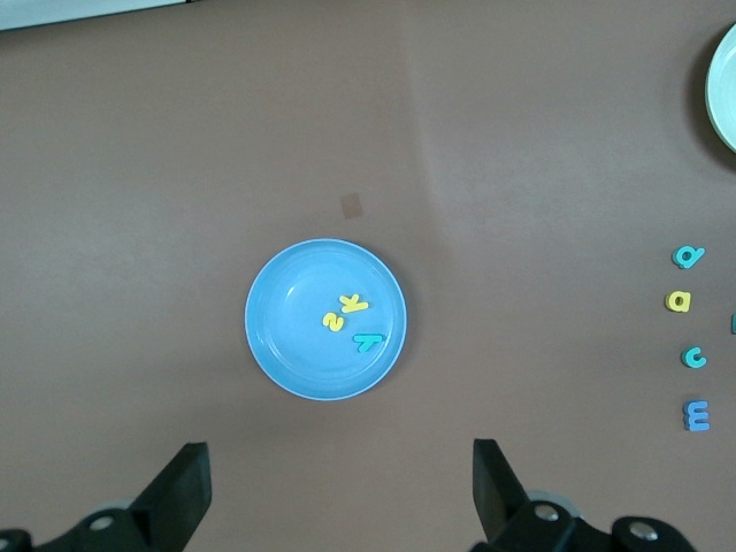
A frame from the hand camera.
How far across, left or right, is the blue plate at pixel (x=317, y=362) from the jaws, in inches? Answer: Looks like 2.3 inches left.
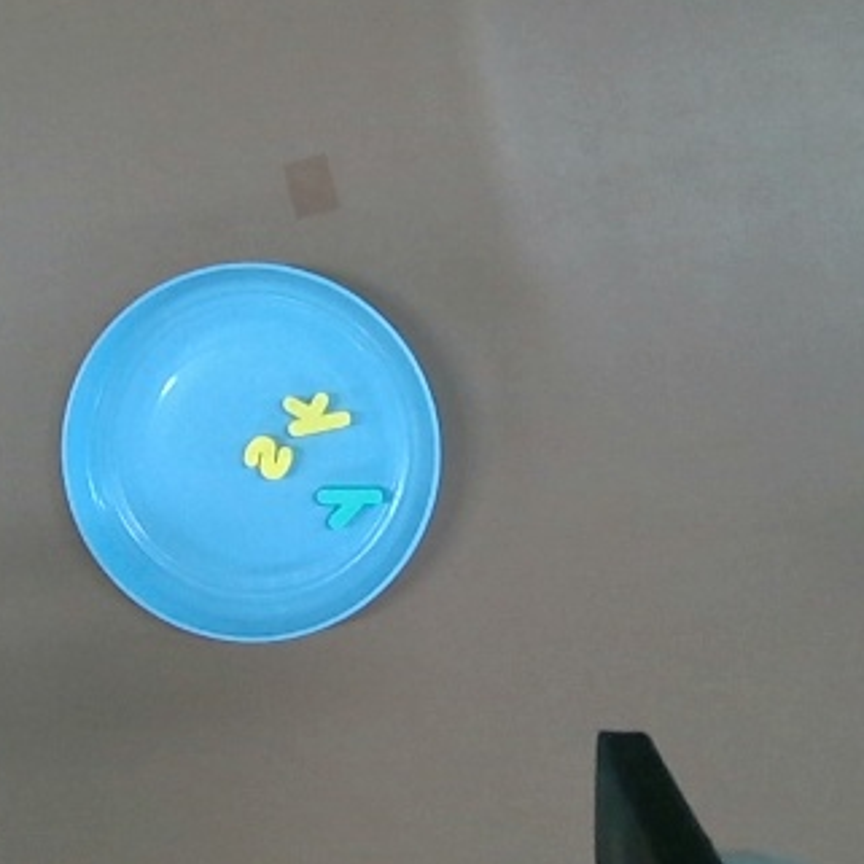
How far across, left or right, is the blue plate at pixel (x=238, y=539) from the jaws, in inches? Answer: Looks like 2.2 inches left.
